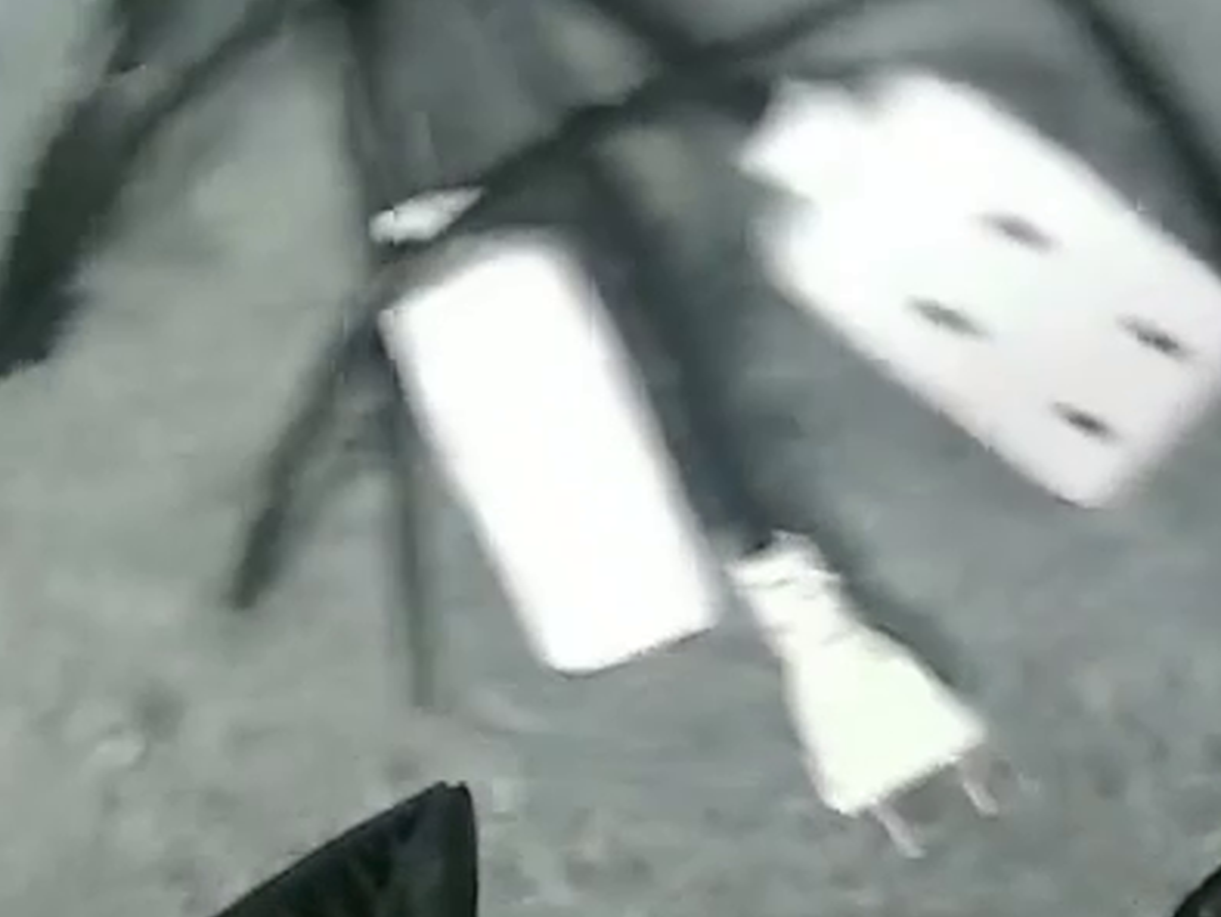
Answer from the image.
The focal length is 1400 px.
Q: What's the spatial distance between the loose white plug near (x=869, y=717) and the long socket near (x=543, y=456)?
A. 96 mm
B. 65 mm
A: B
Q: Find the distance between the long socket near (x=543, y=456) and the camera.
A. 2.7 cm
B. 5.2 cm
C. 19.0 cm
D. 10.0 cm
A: C
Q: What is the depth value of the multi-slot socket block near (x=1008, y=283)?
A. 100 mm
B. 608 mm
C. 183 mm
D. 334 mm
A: C
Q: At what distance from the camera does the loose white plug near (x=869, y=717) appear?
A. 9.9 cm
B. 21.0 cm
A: B
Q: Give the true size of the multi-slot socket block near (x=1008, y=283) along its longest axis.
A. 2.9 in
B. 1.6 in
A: A
